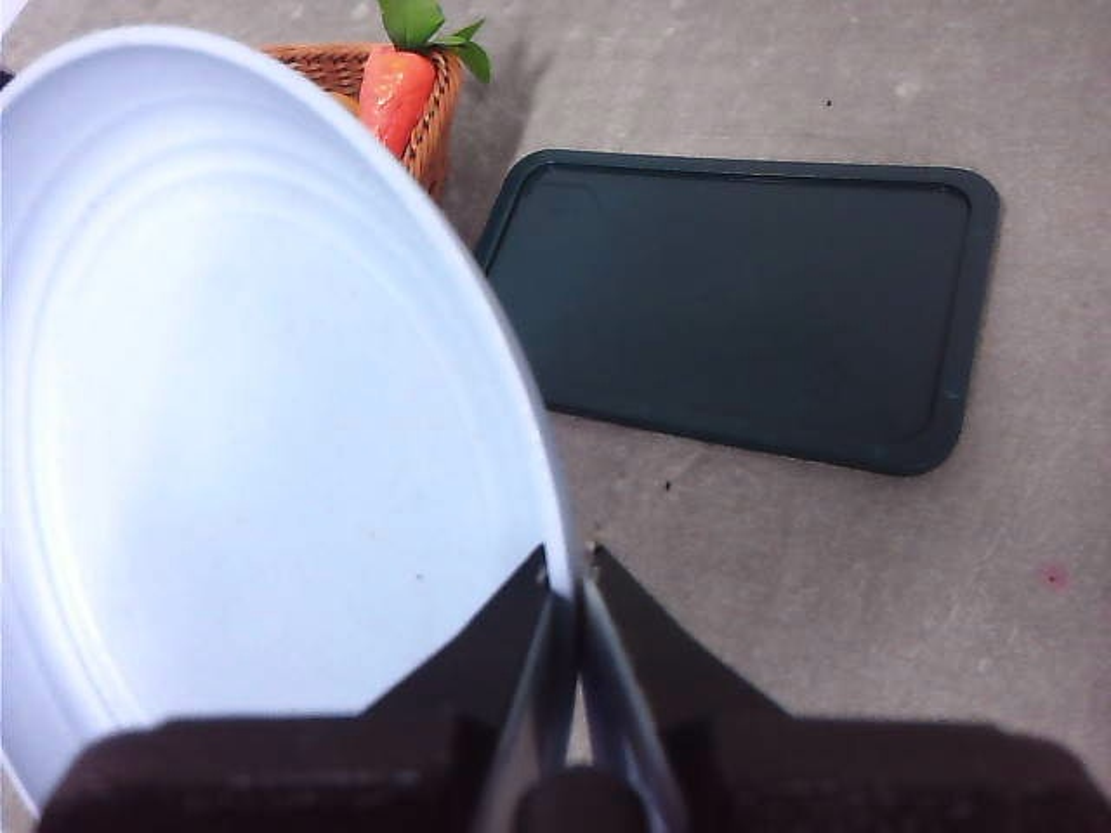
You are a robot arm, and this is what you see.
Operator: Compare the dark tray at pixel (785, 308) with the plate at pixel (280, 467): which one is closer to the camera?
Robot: the plate
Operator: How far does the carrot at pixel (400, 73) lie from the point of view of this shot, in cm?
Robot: 44.4 cm
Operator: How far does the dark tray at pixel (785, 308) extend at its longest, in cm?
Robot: 26.9 cm
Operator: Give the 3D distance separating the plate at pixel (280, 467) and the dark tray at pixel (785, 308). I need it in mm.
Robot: 275 mm
